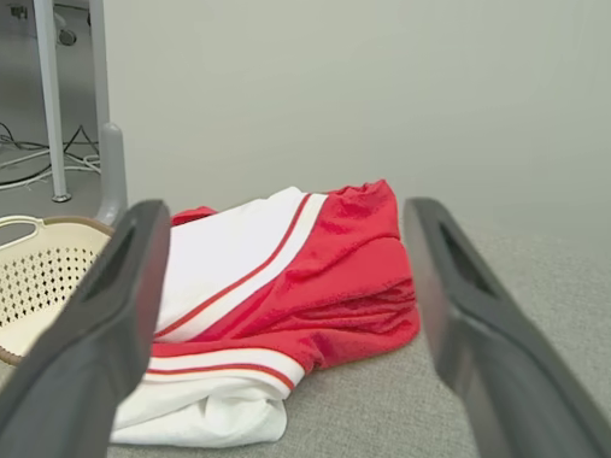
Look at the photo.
**Question:** What distance separates the garment @ (276, 305) from pixel (591, 277)?
(a) 6 centimetres
(b) 13 centimetres
(c) 25 centimetres
(d) 51 centimetres
**Answer:** c

**Question:** What distance separates pixel (109, 356) from pixel (256, 188)?
(a) 58 centimetres
(b) 139 centimetres
(c) 90 centimetres
**Answer:** c

**Question:** What distance separates pixel (501, 336) from pixel (600, 157)?
(a) 47 centimetres
(b) 78 centimetres
(c) 217 centimetres
(d) 130 centimetres
**Answer:** b

**Question:** What distance separates pixel (573, 198) from pixel (387, 164)?
(a) 12 centimetres
(b) 26 centimetres
**Answer:** b

**Question:** What's the distance to the garment @ (276, 305) from the camera position?
(a) 134 centimetres
(b) 66 centimetres
(c) 33 centimetres
**Answer:** c

**Question:** How much more remote from the camera is pixel (591, 277) than pixel (109, 356)?
(a) 37 centimetres
(b) 17 centimetres
**Answer:** a

**Question:** Please tell me the depth of pixel (387, 164) as seen from the camera.
(a) 87 centimetres
(b) 362 centimetres
(c) 140 centimetres
(d) 225 centimetres
**Answer:** a

**Question:** Of pixel (501, 336) and pixel (573, 198), which is a longer way from the camera?
(a) pixel (573, 198)
(b) pixel (501, 336)
**Answer:** a

